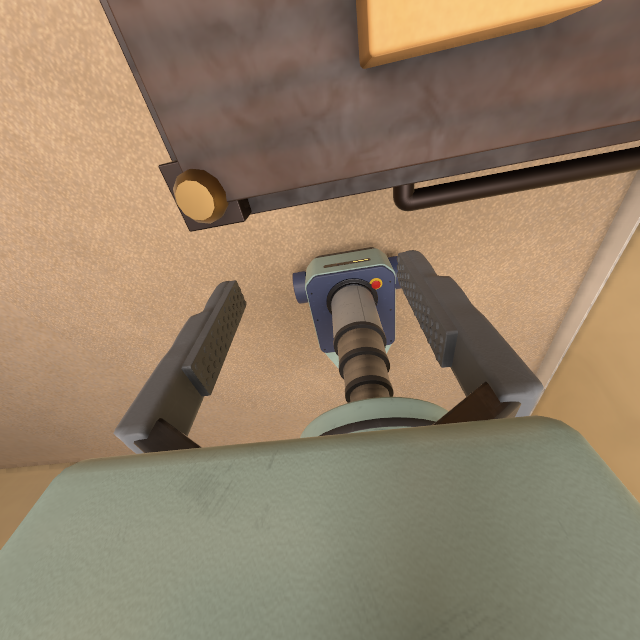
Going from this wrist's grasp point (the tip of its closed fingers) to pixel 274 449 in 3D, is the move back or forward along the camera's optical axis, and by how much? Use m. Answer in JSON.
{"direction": "back", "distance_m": 0.092}

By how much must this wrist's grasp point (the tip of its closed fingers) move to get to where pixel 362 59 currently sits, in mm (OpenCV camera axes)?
(33, -171, 57)

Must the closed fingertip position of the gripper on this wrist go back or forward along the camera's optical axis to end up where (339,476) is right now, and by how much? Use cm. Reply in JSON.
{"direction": "back", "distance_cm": 9.7}

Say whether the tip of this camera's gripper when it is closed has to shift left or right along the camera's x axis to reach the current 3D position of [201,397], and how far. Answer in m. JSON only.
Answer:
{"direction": "left", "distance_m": 0.042}

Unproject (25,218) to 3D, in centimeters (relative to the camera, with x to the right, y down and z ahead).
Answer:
(-118.1, -40.7, 103.8)

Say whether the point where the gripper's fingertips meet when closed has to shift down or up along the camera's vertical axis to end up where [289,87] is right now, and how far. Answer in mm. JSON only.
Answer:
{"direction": "up", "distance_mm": 170}

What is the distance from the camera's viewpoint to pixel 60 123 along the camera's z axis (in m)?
0.853

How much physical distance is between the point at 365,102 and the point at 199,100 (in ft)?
0.457

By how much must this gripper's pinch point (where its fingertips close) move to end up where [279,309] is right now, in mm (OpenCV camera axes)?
(-204, -33, 1181)

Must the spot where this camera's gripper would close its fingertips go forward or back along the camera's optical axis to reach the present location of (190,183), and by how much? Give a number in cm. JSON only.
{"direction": "forward", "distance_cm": 10.4}

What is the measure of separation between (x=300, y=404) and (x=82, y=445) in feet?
6.310

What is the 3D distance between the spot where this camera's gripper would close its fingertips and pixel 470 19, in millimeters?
187

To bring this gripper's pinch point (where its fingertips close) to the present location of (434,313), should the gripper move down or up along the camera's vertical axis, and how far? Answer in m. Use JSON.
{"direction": "down", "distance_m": 0.018}

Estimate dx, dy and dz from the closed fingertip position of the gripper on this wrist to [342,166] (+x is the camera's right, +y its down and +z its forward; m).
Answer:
(0.023, -0.126, 0.113)

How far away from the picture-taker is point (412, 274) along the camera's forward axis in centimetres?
10.6

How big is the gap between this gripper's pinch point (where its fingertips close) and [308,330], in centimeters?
127.0

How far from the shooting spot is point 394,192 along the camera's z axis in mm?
447

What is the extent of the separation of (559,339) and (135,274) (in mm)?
2178

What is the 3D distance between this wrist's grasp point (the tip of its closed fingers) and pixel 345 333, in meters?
0.643

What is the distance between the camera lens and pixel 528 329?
1.400 meters
